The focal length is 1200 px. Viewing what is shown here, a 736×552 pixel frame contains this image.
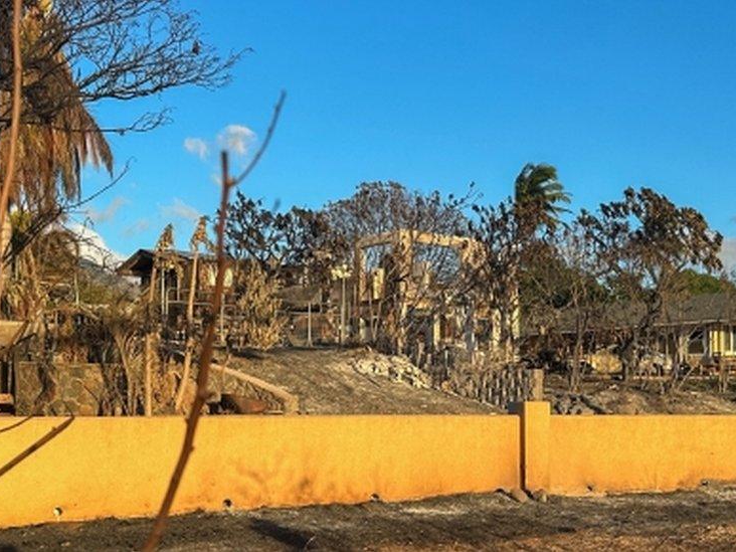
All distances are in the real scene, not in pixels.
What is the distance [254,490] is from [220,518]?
0.74 meters

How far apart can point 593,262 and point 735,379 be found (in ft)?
20.2

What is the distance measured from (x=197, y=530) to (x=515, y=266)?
17710 millimetres

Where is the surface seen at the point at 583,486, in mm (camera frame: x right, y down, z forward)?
(2799, 2728, 15599)

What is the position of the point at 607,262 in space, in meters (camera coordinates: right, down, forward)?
(6.05, -0.33, 30.34)

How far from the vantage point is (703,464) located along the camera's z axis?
16933mm

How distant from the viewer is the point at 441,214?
31.1m

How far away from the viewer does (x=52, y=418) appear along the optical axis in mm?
11098

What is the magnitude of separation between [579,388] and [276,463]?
16.5 m

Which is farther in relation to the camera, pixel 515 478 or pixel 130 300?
pixel 130 300

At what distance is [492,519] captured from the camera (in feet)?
43.4

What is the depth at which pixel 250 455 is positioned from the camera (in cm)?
1297

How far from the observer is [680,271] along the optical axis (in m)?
30.1

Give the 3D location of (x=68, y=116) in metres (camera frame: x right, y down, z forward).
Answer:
(-4.38, -2.34, 17.47)

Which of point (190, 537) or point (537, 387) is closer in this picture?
point (190, 537)

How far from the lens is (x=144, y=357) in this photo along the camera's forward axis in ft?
57.1

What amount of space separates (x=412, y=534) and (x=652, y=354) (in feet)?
67.4

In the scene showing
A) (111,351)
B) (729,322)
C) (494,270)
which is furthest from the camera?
(729,322)

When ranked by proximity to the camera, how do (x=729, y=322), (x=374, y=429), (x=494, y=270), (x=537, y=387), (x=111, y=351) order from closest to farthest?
1. (x=374, y=429)
2. (x=111, y=351)
3. (x=537, y=387)
4. (x=494, y=270)
5. (x=729, y=322)

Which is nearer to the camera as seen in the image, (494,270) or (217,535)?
(217,535)

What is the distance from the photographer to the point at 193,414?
5.51ft

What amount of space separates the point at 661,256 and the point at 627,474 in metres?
14.3

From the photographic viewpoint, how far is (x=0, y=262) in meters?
2.50
